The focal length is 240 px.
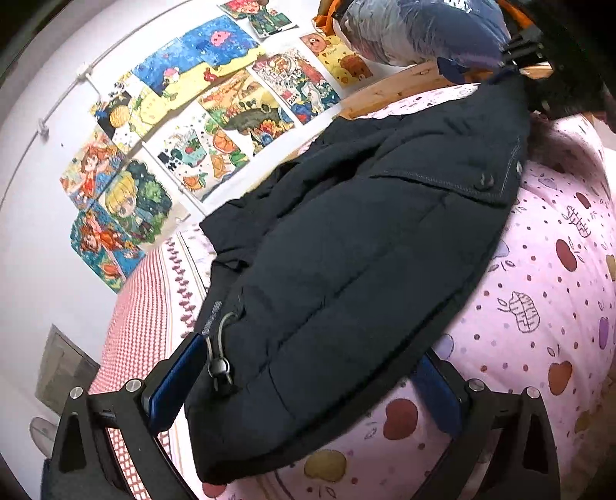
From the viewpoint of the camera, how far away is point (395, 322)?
0.330 ft

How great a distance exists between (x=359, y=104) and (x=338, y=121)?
378 millimetres

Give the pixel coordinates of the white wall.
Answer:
(34, 230)

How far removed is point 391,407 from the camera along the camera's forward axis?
0.097m

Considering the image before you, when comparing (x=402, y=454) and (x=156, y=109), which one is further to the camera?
(x=156, y=109)

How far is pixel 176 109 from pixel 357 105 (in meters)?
0.731

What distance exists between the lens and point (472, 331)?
97 millimetres

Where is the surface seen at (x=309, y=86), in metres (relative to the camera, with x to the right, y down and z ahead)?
(0.023, -0.809, 0.840)

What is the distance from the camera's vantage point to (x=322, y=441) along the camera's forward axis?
0.096 m

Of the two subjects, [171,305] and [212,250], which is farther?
[212,250]

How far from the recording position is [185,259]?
18.89 inches

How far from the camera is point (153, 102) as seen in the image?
61.9 cm

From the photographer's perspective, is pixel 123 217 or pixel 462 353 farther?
pixel 123 217

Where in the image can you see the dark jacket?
(346,250)

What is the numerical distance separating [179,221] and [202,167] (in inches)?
9.14

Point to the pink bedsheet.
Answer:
(558, 307)

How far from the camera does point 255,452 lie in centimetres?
8.6

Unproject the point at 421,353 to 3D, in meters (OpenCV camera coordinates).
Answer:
(0.054, 0.040, 0.095)

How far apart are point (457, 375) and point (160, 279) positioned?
514 millimetres

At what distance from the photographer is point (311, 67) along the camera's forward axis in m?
0.807
